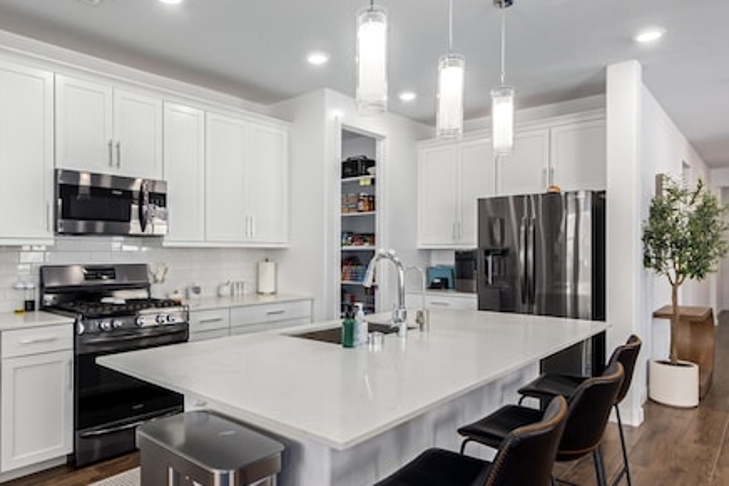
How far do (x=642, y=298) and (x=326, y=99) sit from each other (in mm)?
3061

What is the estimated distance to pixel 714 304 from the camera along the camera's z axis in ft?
31.7

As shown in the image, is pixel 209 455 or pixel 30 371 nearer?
pixel 209 455

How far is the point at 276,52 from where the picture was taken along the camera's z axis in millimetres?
3727

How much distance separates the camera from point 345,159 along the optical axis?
18.4ft

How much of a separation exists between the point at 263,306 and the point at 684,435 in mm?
3201

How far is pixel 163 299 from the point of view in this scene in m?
3.84

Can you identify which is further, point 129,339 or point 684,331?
point 684,331

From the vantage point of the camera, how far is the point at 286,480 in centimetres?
173

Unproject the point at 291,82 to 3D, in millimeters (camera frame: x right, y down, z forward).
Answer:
(-625, -1343, 4399)

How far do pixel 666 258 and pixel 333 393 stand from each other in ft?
12.7

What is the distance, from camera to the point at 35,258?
3.32 meters

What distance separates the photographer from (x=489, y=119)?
5.69 metres

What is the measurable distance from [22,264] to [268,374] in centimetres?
246

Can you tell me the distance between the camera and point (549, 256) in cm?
443

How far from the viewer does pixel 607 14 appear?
3316mm

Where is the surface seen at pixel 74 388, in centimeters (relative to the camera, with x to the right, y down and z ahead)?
(-174, 87, 295)

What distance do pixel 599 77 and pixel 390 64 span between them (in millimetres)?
1748

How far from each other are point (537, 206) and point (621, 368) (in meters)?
2.58

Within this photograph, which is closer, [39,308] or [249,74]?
[39,308]

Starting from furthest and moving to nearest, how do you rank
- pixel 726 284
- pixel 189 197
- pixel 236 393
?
pixel 726 284 > pixel 189 197 > pixel 236 393

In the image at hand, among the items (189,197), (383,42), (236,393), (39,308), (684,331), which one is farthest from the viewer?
(684,331)

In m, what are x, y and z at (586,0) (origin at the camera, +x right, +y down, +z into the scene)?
(1.22, -1.35, 3.14)
